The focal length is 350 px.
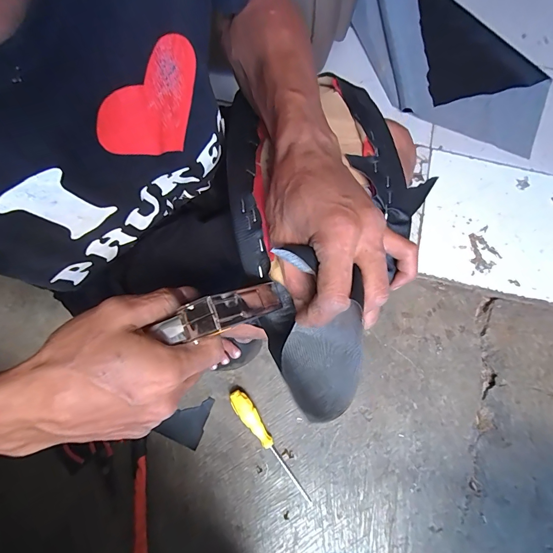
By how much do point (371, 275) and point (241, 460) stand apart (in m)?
0.501

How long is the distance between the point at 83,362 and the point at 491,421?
0.695 meters

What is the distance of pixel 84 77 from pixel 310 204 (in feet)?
0.508

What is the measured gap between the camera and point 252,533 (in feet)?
1.888

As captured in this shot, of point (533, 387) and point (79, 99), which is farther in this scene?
point (533, 387)

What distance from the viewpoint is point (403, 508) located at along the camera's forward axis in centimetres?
59.1

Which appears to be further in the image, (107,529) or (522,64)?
(522,64)

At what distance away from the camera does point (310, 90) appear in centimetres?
29.9

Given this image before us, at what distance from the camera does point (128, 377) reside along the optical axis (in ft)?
0.709

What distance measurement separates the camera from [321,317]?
0.775 ft

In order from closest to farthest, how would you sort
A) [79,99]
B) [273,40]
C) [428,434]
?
[79,99] < [273,40] < [428,434]

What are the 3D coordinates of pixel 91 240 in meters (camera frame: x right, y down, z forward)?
(-0.170, -0.033, 0.324)

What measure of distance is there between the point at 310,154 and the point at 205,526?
60.0cm

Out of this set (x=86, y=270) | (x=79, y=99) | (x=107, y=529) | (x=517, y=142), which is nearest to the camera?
(x=79, y=99)

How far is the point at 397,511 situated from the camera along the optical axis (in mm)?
589

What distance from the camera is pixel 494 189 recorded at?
752mm

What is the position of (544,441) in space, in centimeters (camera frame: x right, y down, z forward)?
(47.3, 29.1, 62.4)

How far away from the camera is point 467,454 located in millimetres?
618

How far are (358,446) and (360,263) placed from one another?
1.629 feet

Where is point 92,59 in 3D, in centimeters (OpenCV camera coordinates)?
(-10.7, -12.6, 20.5)

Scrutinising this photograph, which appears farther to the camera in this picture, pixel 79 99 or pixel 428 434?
pixel 428 434

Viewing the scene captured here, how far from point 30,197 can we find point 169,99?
12.3 cm

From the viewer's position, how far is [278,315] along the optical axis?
0.945 ft
